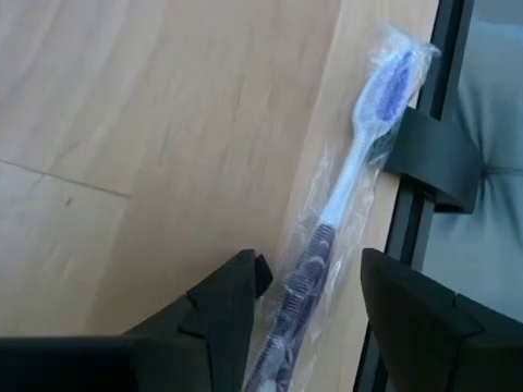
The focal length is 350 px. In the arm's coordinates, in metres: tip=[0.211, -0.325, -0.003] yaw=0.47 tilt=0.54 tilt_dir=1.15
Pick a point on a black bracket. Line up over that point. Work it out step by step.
Black bracket: at (434, 163)
Spot straight below the gripper: (301, 259)
Offset right in the image ≈ 0.050 m
Offset up in the image ≈ 0.032 m
Image right, in the arm's axes = (cos(yaw), sin(yaw)) = (cos(0.47), sin(0.47)) = (0.892, 0.453)
Image up, in the arm's axes = (-sin(yaw), cos(yaw)) = (-0.453, 0.892)
Move = offset right × image right + offset up × image up = 0.050 × (0.892, 0.453) + 0.032 × (-0.453, 0.892) = (0.030, 0.051) m
New position = tip + move = (0.211, -0.325) + (0.030, 0.051) = (0.241, -0.274) m
Length of the move = √(0.030² + 0.051²) = 0.059 m
Already lined up (within 0.02 m)? 0.059 ≥ 0.02, so no
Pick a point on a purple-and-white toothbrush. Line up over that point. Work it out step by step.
Purple-and-white toothbrush: at (356, 142)
Spot straight below the gripper: (301, 259)
Offset right in the image ≈ 0.021 m
Offset up in the image ≈ 0.039 m
Image right, in the arm's axes = (cos(yaw), sin(yaw)) = (cos(0.47), sin(0.47)) = (0.892, 0.453)
Image up, in the arm's axes = (-sin(yaw), cos(yaw)) = (-0.453, 0.892)
Move = offset right × image right + offset up × image up = 0.021 × (0.892, 0.453) + 0.039 × (-0.453, 0.892) = (0.001, 0.044) m
New position = tip + move = (0.211, -0.325) + (0.001, 0.044) = (0.212, -0.281) m
Length of the move = √(0.001² + 0.044²) = 0.044 m
Already lined up (within 0.02 m)? 0.044 ≥ 0.02, so no
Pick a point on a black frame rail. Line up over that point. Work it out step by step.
Black frame rail: at (406, 218)
Spot straight below the gripper: (301, 259)
Offset right in the image ≈ 0.044 m
Offset up in the image ≈ 0.012 m
Image right, in the arm's axes = (cos(yaw), sin(yaw)) = (cos(0.47), sin(0.47)) = (0.892, 0.453)
Image up, in the arm's axes = (-sin(yaw), cos(yaw)) = (-0.453, 0.892)
Move = offset right × image right + offset up × image up = 0.044 × (0.892, 0.453) + 0.012 × (-0.453, 0.892) = (0.034, 0.031) m
New position = tip + move = (0.211, -0.325) + (0.034, 0.031) = (0.245, -0.294) m
Length of the move = √(0.034² + 0.031²) = 0.046 m
Already lined up (within 0.02 m)? 0.046 ≥ 0.02, so no
